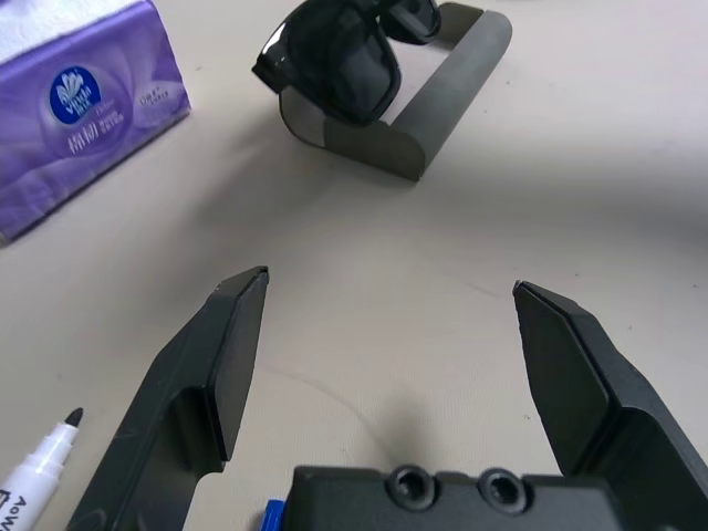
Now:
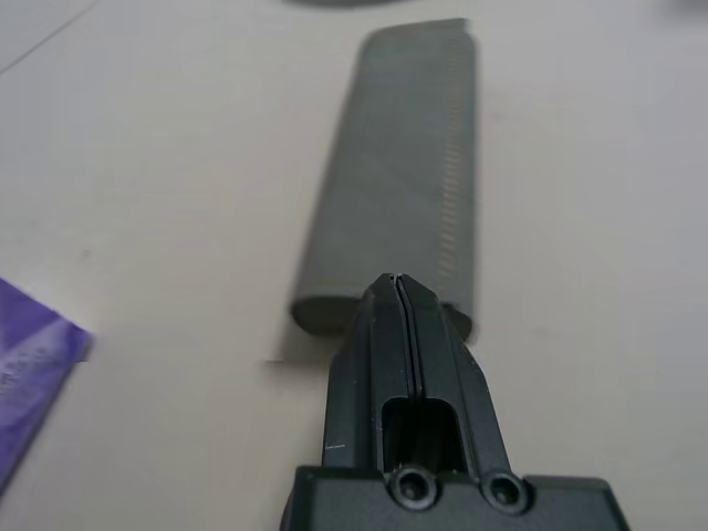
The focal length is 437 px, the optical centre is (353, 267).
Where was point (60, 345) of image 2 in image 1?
[175, 99]
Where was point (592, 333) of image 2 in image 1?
[501, 210]
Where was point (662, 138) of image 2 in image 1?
[621, 136]
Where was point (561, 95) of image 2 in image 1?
[571, 90]
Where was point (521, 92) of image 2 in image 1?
[545, 78]
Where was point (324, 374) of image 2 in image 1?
[326, 173]
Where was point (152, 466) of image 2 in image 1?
[203, 180]
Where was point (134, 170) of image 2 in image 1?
[253, 33]
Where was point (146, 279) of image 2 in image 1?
[237, 94]
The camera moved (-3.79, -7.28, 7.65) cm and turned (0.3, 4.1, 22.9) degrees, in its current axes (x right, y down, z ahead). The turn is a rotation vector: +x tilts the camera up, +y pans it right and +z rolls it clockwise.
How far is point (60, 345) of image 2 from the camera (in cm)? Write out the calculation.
In image 1: (175, 99)
Lens distortion: small
Without the rotation = (175, 99) rotated by (-0.3, -4.1, -22.9) degrees = (85, 187)
Shift in y = 187 - 345 = -158 px
Pixels from centre = 187 - 267 = -80 px
Depth = (focal length * move down - pixels from centre * move ahead) / shift = (437 * (-7.28) - (-80) * 7.65) / (-158) = (-3181.36 - (-612)) / (-158) = -2569.36 / (-158) = 16.3 cm
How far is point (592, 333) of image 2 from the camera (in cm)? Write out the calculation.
In image 1: (501, 210)
Lens distortion: small
Without the rotation = (501, 210) rotated by (-0.3, -4.1, -22.9) degrees = (435, 167)
Shift in y = 167 - 333 = -166 px
Pixels from centre = 167 - 267 = -100 px
Depth = (focal length * move down - pixels from centre * move ahead) / shift = (437 * (-7.28) - (-100) * 7.65) / (-166) = (-3181.36 - (-765)) / (-166) = -2416.36 / (-166) = 14.6 cm
